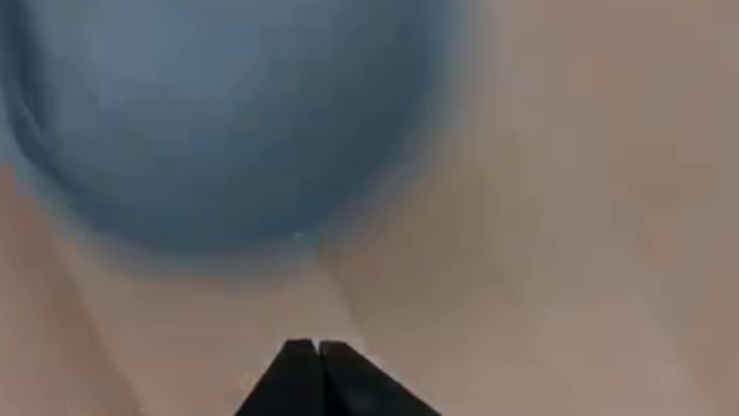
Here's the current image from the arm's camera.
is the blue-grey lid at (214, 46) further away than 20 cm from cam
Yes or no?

no

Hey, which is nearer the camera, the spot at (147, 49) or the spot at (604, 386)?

the spot at (147, 49)

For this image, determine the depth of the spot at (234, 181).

11.7 cm

